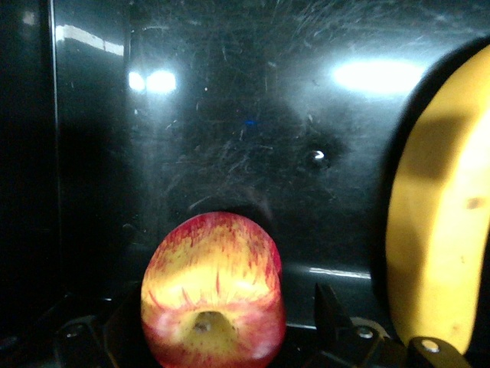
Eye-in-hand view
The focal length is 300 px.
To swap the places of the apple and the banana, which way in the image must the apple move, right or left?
right

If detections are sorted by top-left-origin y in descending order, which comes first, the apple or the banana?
the apple

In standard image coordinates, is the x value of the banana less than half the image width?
no

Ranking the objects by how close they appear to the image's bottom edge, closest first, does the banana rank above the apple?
no

